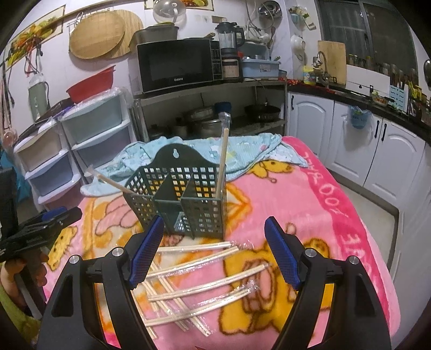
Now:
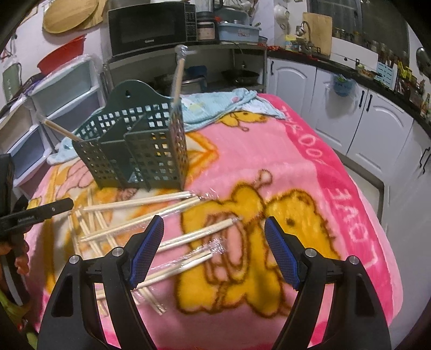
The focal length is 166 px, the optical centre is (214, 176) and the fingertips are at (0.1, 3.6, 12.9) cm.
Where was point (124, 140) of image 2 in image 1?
[179, 202]
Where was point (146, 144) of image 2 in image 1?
[199, 207]
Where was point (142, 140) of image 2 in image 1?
[196, 204]
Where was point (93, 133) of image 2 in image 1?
[140, 184]
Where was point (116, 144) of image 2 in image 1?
[171, 203]
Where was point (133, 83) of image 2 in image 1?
[180, 145]
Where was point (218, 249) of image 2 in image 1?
[253, 288]
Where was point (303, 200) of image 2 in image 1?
[320, 247]
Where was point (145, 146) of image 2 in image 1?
[197, 208]
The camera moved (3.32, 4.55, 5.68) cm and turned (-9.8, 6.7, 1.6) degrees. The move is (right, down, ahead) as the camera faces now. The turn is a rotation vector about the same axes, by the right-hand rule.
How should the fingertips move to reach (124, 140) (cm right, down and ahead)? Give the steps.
Match in image 1: (179, 202)
Lens distortion: too large to triangulate
Depth by eye ≈ 18.7 cm
Right of the camera ≈ -11.5 cm
Down from the camera ≈ -4.7 cm
Offset = (right, down, depth) - fingertips = (-11.5, -4.7, 18.7) - (0.1, 3.6, 12.9) = (-11.6, -8.3, 5.8) cm
Between the fingers? no
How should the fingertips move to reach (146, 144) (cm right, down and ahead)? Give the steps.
Match in image 1: (199, 207)
Lens distortion: too large to triangulate
Depth by eye ≈ 19.3 cm
Right of the camera ≈ -8.4 cm
Down from the camera ≈ -4.0 cm
Offset = (right, down, depth) - fingertips = (-8.4, -4.0, 19.3) - (0.1, 3.6, 12.9) = (-8.5, -7.6, 6.4) cm
Between the fingers? no
